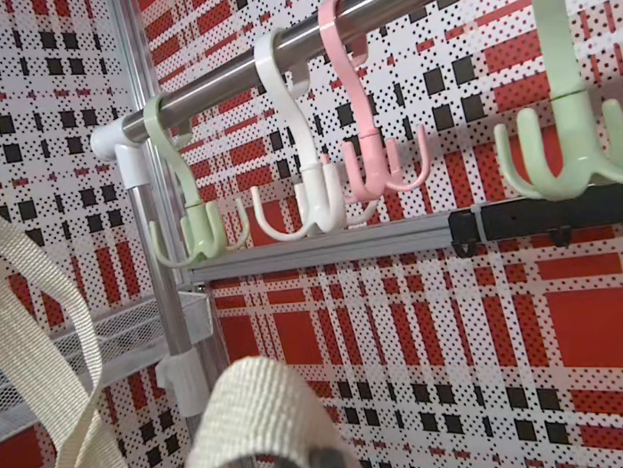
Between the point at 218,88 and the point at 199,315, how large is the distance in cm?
39.7

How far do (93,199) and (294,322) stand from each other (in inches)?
12.47

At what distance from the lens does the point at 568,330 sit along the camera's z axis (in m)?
0.487

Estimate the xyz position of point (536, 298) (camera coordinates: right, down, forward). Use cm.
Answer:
(21.3, 5.5, 49.6)

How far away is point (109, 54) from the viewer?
740 mm

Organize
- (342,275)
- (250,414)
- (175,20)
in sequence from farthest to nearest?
(175,20) > (342,275) > (250,414)

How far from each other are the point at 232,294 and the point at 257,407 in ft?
2.207

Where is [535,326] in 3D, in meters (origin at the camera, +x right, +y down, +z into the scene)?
(0.215, 0.081, 0.506)

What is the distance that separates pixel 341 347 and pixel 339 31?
445 mm

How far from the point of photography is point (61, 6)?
2.274 ft

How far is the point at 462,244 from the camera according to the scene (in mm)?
482

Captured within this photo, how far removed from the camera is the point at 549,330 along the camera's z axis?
1.636 feet

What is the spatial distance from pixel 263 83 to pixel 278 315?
0.445 m

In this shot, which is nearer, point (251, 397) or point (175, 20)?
point (251, 397)

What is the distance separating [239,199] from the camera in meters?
0.694

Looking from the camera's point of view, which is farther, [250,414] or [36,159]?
[36,159]

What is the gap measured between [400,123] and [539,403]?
11.61 inches

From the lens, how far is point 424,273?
0.560 m

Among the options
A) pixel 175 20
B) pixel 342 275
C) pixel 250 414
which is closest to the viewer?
pixel 250 414

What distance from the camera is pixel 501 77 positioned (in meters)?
0.459

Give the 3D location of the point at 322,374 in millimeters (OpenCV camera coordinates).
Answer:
(15, 171, 695)

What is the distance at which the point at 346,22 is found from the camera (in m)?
0.284
